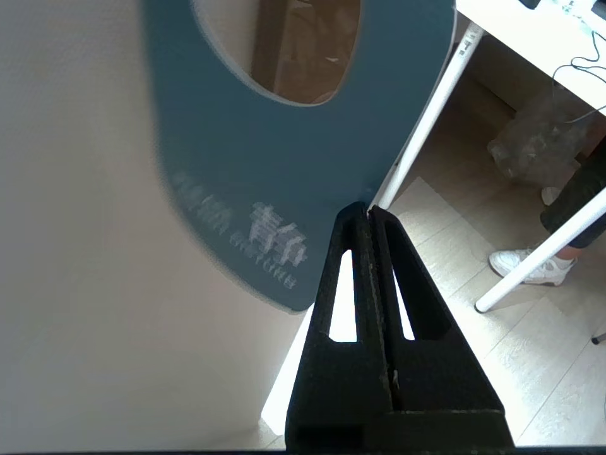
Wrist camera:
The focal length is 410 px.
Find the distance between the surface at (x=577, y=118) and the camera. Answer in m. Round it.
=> around 1.44 m
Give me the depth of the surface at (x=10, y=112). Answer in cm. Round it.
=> around 17 cm
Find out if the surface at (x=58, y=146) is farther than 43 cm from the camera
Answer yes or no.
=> no
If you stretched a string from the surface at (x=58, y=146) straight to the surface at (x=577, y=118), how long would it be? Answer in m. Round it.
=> around 1.70 m
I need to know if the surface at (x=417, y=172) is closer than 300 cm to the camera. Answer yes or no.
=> yes
